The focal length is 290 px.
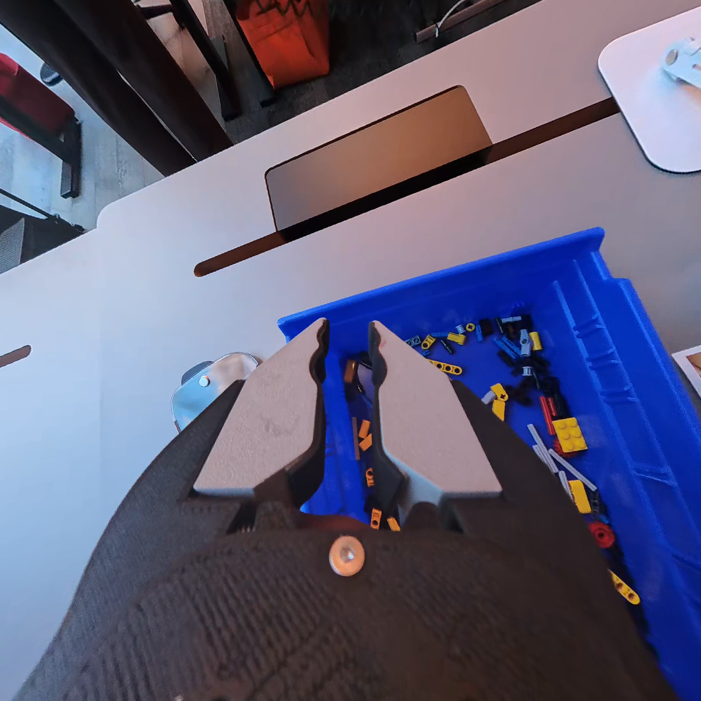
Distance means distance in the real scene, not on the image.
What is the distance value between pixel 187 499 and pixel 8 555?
21.39 inches

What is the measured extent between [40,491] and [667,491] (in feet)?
2.031

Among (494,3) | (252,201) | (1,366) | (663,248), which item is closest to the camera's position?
(663,248)

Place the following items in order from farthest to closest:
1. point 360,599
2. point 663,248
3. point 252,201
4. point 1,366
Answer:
point 1,366, point 252,201, point 663,248, point 360,599

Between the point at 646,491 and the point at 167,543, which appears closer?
the point at 167,543

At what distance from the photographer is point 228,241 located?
37.1cm

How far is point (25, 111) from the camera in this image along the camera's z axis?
1609 mm

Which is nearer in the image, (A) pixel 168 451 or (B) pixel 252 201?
(A) pixel 168 451

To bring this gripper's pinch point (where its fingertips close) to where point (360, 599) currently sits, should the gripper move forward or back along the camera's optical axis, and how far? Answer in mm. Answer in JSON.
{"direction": "back", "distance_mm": 107}

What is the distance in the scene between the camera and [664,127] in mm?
271

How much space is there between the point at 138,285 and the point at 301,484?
0.436m

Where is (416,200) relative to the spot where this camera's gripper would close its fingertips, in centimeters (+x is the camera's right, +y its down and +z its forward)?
(7.2, -14.8, 16.8)

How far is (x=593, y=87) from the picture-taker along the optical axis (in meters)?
0.299

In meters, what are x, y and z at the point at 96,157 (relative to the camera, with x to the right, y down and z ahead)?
(-1.453, -1.100, 1.680)

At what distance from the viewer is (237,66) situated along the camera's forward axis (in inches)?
59.31

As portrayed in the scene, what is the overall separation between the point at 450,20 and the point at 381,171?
149.3 cm

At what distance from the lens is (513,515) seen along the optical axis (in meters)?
0.059

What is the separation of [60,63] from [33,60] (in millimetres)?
2181

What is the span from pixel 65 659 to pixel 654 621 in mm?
323

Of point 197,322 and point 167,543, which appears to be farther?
point 197,322

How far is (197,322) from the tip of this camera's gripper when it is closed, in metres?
0.277

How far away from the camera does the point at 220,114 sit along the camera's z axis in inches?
58.09

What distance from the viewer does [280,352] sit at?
0.107m

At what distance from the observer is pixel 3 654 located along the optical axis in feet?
1.108

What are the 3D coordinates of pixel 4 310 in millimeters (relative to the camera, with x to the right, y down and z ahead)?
(-572, -67, 487)

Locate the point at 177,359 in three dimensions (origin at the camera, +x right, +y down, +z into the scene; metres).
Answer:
(-0.207, 0.011, 0.352)

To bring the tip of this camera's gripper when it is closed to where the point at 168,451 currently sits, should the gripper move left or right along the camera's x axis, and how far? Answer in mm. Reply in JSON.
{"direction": "left", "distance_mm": 44}
